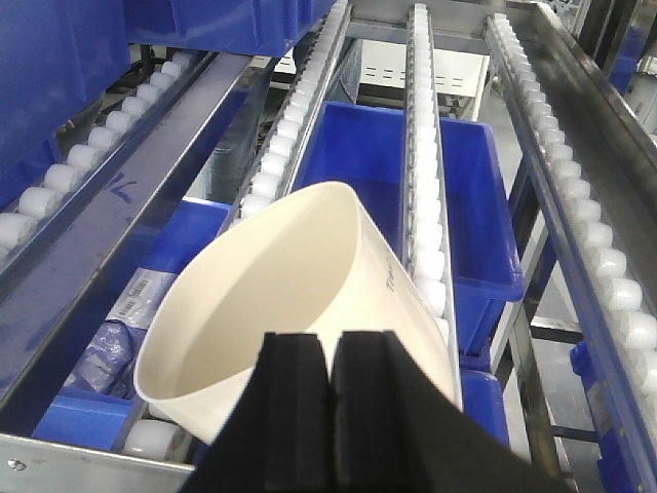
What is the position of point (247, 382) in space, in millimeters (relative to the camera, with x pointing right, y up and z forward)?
(-14, -27, 91)

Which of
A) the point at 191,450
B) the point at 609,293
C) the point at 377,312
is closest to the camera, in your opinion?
the point at 377,312

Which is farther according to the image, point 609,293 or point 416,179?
point 416,179

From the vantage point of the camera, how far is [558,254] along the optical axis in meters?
0.448

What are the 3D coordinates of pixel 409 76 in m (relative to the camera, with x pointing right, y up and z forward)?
(0.114, 0.216, 0.716)

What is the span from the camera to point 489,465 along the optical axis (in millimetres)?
66

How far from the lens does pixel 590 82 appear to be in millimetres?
644

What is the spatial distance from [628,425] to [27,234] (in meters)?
0.413

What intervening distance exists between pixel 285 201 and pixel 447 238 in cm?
16.8

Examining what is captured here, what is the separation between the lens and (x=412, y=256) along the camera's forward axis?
0.397m

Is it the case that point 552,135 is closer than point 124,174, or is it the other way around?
point 124,174

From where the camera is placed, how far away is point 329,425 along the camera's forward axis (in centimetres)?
8.4

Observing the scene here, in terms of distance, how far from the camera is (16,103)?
399 mm

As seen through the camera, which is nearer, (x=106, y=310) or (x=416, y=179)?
(x=106, y=310)

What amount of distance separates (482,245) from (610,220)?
36.8 centimetres

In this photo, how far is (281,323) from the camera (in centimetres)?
31.3

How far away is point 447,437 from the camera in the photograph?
7.3 cm

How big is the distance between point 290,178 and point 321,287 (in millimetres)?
184

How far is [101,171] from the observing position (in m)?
0.445

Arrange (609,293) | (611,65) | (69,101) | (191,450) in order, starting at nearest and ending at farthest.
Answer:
1. (191,450)
2. (609,293)
3. (69,101)
4. (611,65)

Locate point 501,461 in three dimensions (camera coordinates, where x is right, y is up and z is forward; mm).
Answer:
(23, -30, 66)

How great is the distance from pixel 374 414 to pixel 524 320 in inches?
40.32
